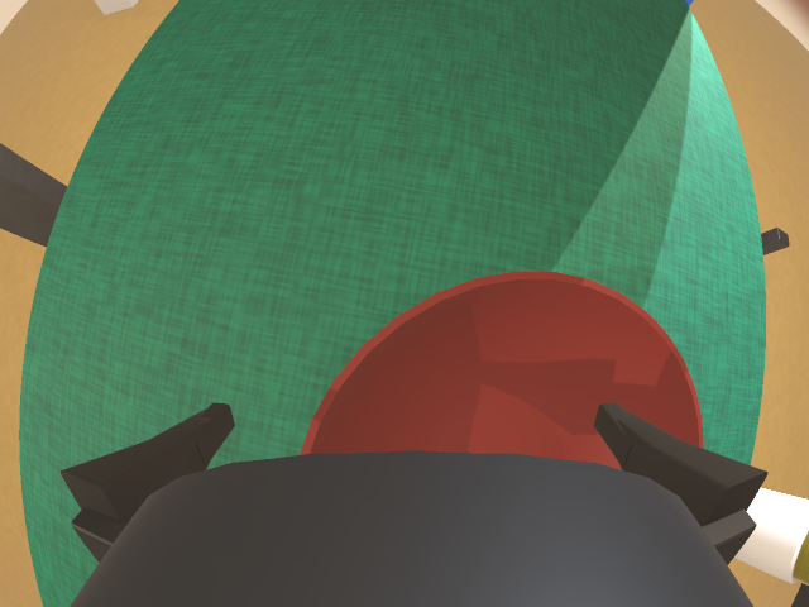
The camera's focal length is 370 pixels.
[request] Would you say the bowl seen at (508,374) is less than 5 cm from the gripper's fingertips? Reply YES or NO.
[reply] NO
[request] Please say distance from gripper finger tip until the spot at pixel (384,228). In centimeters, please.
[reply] about 11.3 cm
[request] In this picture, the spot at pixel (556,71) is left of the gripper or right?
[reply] right
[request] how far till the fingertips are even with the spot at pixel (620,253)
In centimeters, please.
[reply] about 10.9 cm
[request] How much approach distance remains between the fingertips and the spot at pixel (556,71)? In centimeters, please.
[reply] about 16.5 cm
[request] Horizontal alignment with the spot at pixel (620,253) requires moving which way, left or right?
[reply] right
